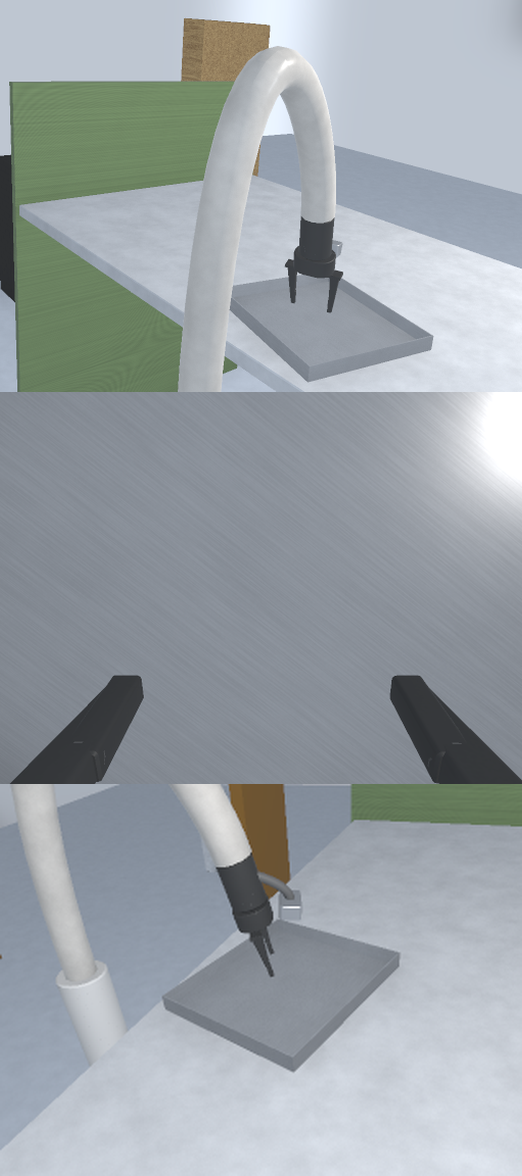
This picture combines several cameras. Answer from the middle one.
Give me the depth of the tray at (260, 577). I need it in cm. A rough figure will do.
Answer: 12 cm
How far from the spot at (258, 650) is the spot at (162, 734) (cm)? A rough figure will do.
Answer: 4 cm
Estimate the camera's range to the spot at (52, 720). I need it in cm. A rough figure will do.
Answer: 13 cm
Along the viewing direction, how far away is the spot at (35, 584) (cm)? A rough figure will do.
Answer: 13 cm
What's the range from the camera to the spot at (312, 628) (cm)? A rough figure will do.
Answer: 12 cm
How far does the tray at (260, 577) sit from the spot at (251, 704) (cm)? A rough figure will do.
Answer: 4 cm
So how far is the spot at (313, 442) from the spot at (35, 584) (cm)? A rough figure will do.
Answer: 10 cm
